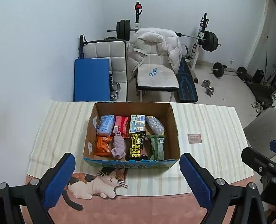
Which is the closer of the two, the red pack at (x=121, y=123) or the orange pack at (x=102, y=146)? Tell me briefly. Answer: That's the orange pack.
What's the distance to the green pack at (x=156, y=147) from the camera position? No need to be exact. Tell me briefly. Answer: 500 mm or so.
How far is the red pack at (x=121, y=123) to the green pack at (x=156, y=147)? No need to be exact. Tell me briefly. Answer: Just about 191 mm.
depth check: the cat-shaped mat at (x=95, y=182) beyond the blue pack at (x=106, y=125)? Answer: no
